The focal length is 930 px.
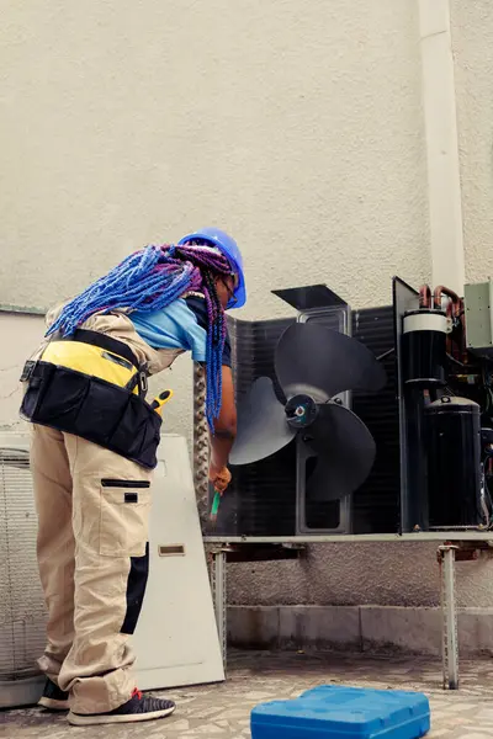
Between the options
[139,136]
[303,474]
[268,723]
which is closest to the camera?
[268,723]

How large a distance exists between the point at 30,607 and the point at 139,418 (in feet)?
3.48

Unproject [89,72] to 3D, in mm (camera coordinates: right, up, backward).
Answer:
(-1074, 2035, -6371)

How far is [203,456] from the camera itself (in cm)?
473

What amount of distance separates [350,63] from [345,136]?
44 centimetres

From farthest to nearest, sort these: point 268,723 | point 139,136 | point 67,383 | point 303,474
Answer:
point 139,136 → point 303,474 → point 67,383 → point 268,723

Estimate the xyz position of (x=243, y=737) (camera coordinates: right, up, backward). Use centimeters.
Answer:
(-1, -119, -301)

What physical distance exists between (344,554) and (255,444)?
1.03 metres

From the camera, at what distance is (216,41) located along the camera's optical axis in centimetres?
600

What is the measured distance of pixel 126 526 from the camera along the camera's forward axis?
333cm

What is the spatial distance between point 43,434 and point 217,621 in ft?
4.77

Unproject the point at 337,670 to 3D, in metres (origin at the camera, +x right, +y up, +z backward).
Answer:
(0.43, -1.44, -4.45)

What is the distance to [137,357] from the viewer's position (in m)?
3.44

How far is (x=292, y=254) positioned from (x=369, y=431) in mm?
1551

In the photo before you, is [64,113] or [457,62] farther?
[64,113]

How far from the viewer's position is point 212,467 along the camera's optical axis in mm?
4230

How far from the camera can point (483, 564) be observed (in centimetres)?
486

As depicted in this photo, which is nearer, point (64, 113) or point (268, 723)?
point (268, 723)

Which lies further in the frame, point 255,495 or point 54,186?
point 54,186

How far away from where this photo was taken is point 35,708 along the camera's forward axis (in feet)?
12.0

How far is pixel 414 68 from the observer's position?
538cm

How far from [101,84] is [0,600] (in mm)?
3838

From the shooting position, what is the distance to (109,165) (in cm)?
620
